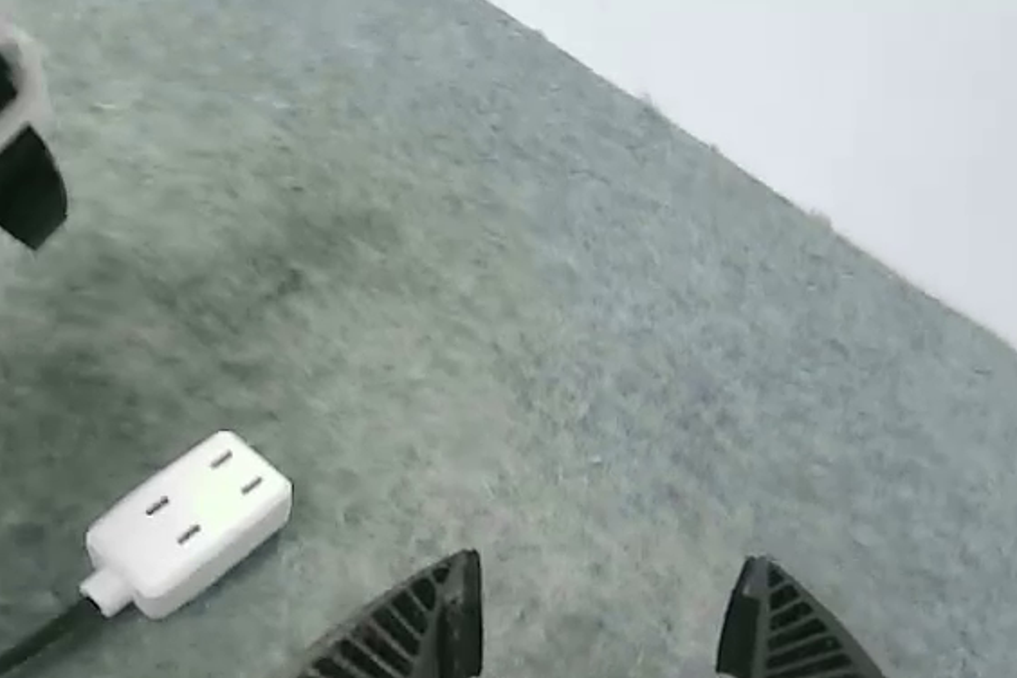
the white plug near [217, 502] physical width - 3.3 centimeters
the white plug near [217, 502] observed depth - 22.3 centimeters
